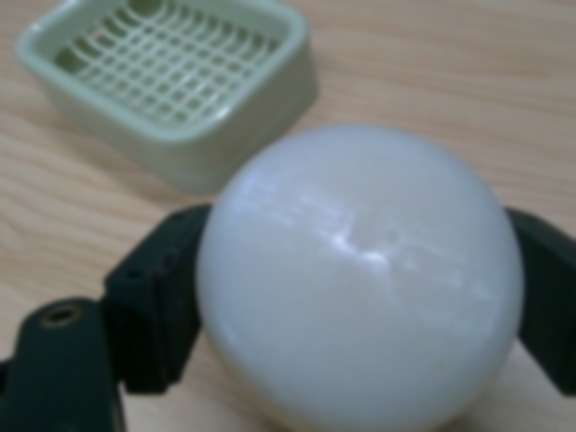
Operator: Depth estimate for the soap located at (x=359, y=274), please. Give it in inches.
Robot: The camera is 2.7 inches from the soap located at (x=359, y=274).
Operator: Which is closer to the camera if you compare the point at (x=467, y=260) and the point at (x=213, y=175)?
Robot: The point at (x=467, y=260) is the nearer one.
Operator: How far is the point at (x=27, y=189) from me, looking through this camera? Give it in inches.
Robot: The point at (x=27, y=189) sits about 7.2 inches away.
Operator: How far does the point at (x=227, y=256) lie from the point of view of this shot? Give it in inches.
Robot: I'd say 2.9 inches.
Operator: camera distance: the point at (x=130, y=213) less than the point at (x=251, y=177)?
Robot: No
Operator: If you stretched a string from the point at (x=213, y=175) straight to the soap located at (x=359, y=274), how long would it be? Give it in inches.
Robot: approx 3.9 inches
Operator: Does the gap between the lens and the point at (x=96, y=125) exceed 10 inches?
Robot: No
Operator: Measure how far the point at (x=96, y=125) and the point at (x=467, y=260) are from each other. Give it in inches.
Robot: It comes to 6.4 inches.
